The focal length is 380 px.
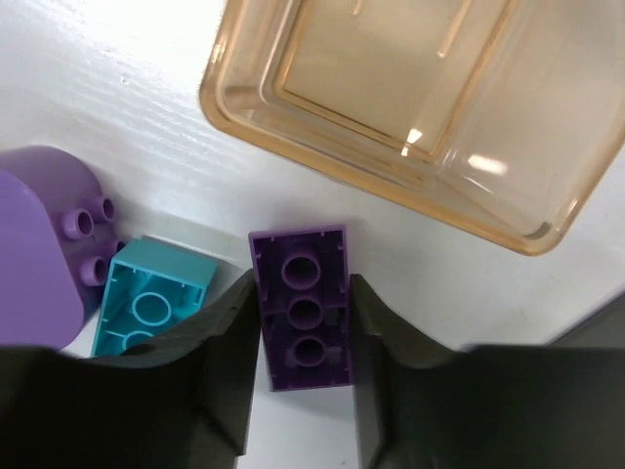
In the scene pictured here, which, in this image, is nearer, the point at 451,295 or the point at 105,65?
the point at 105,65

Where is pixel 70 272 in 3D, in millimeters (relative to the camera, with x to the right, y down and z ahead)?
(-75, 12, 113)

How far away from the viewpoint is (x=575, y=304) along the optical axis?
165 millimetres

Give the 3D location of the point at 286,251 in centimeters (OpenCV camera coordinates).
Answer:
(-1.1, 0.7, 12.8)

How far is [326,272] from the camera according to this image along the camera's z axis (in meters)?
0.130

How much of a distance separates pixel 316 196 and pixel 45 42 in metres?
0.100

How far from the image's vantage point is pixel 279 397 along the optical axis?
0.562 feet

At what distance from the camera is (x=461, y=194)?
145mm

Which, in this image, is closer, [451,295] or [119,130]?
[119,130]

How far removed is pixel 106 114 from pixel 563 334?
204 millimetres

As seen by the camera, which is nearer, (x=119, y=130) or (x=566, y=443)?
(x=566, y=443)

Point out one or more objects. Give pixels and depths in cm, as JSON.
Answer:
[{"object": "tan box", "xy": [420, 108], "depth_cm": 13.3}, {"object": "teal brick", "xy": [151, 298], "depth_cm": 13.0}, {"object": "purple brick", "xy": [301, 311], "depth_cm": 13.2}]

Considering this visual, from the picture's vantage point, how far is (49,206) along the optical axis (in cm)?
10.8

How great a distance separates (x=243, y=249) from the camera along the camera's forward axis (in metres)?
0.147

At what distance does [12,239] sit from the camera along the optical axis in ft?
0.355

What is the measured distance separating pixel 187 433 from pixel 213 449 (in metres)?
0.017

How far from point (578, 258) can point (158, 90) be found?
17.4cm

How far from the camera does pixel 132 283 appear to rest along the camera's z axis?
0.435 ft
